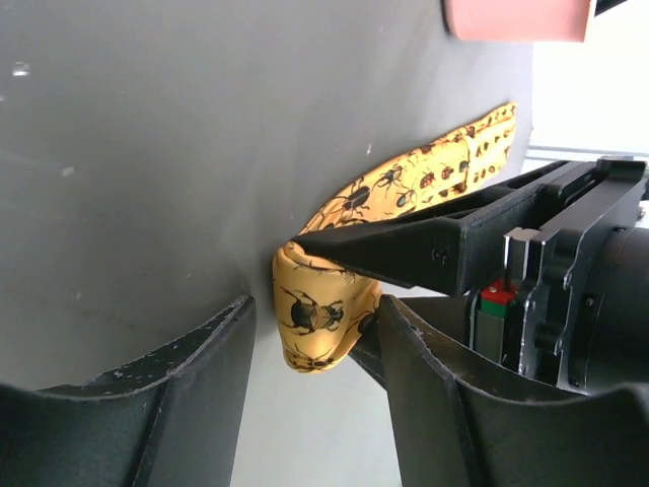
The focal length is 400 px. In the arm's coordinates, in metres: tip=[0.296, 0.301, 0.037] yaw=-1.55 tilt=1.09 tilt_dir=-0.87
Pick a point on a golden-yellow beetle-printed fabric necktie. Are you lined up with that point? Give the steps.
Golden-yellow beetle-printed fabric necktie: at (326, 303)
Where the gripper would land if it went straight down: (314, 300)
Error right in the picture ≈ -0.004 m
Error up in the picture ≈ 0.002 m
Picture right, in the arm's axes = (cos(yaw), sin(yaw)) = (cos(-1.55), sin(-1.55)) = (0.021, -1.000)
Picture up, in the arm's axes = (-sin(yaw), cos(yaw)) = (1.000, 0.021)
Move = error right × picture right + error up × picture up = -0.004 × (0.021, -1.000) + 0.002 × (1.000, 0.021) = (0.002, 0.004) m
Goal = tip + move = (0.296, 0.301) + (0.002, 0.004) = (0.298, 0.305) m
Length of the move = √(0.002² + 0.004²) = 0.004 m
Lined up (within 0.02 m)? 0.004 < 0.02, so yes
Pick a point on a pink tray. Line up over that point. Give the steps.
Pink tray: at (514, 20)
Where the gripper would land if it went straight down: (314, 300)
Error right in the picture ≈ 0.170 m
Error up in the picture ≈ 0.126 m
Picture right, in the arm's axes = (cos(yaw), sin(yaw)) = (cos(-1.55), sin(-1.55)) = (0.021, -1.000)
Picture up, in the arm's axes = (-sin(yaw), cos(yaw)) = (1.000, 0.021)
Move = error right × picture right + error up × picture up = 0.170 × (0.021, -1.000) + 0.126 × (1.000, 0.021) = (0.130, -0.167) m
Goal = tip + move = (0.296, 0.301) + (0.130, -0.167) = (0.426, 0.134) m
Length of the move = √(0.130² + (-0.167)²) = 0.212 m
Lined up to begin with (within 0.02 m)? 0.212 ≥ 0.02, so no
